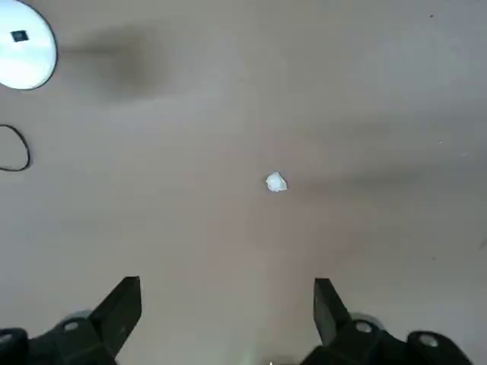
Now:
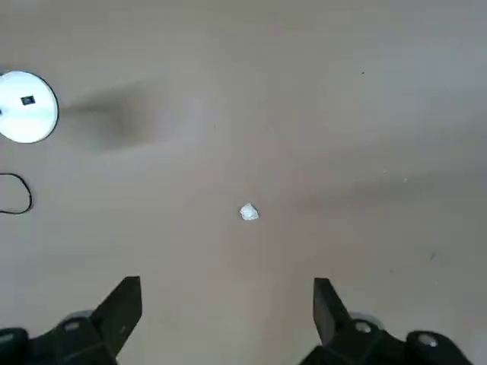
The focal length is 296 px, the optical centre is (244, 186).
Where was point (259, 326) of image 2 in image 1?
[278, 308]
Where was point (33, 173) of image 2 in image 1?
[30, 126]
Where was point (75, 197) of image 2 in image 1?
[78, 155]
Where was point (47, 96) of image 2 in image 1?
[43, 32]
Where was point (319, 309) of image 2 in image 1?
on the gripper
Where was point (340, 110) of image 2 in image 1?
[397, 63]
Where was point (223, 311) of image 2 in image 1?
[240, 289]
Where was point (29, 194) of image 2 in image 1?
[26, 149]
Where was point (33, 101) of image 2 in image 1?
[26, 37]
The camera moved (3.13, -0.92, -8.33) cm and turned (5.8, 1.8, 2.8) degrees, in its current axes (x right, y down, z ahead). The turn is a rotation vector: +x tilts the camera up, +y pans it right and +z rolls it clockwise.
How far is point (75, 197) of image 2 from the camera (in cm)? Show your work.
In image 1: (78, 155)
Lens distortion: small
Without the rotation = (78, 155) rotated by (-5.8, -1.8, -2.8) degrees = (66, 193)
Shift in x = 66 - 75 = -9 px, too small to triangulate
Depth ≈ 62.2 cm
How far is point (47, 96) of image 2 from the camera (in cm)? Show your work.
In image 1: (43, 32)
Lens distortion: small
Without the rotation = (43, 32) rotated by (-5.8, -1.8, -2.8) degrees = (32, 75)
Shift in y = 75 - 96 = -21 px
Pixels from centre = 75 - 186 = -111 px
Depth = (focal length * move down - pixels from centre * move ahead) / shift = (296 * (-0.92) - (-111) * (-8.33)) / (-21) = (-272.32 - 924.63) / (-21) = -1196.95 / (-21) = 57.0 cm
